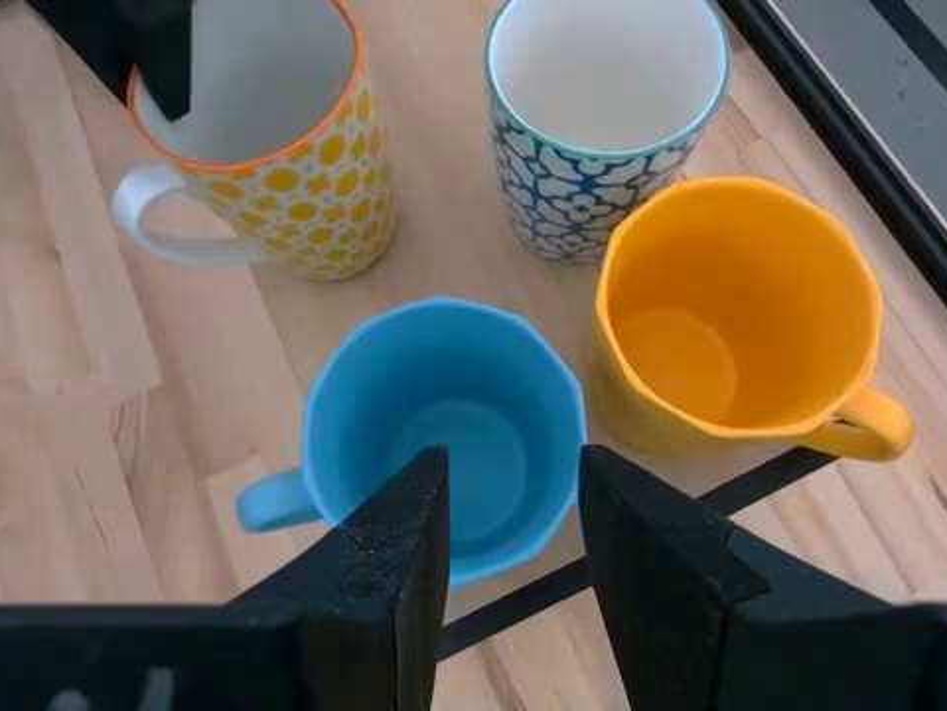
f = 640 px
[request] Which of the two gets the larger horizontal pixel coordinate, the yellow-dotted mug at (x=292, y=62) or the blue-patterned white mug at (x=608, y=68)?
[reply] the blue-patterned white mug
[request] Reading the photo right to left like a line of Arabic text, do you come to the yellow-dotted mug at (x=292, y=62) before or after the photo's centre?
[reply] after
